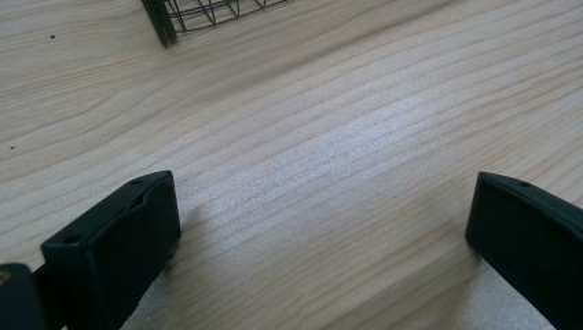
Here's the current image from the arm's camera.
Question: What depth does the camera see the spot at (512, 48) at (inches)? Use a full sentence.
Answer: The camera sees the spot at (512, 48) at a depth of 5.3 in.

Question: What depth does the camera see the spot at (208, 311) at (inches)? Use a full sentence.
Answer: The camera sees the spot at (208, 311) at a depth of 3.4 in.

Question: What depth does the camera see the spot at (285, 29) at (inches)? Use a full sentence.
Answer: The camera sees the spot at (285, 29) at a depth of 5.5 in.

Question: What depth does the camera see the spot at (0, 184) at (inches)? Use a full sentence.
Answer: The camera sees the spot at (0, 184) at a depth of 4.1 in.

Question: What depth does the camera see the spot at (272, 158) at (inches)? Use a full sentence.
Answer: The camera sees the spot at (272, 158) at a depth of 4.3 in.

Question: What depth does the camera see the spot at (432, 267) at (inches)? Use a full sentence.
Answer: The camera sees the spot at (432, 267) at a depth of 3.6 in.

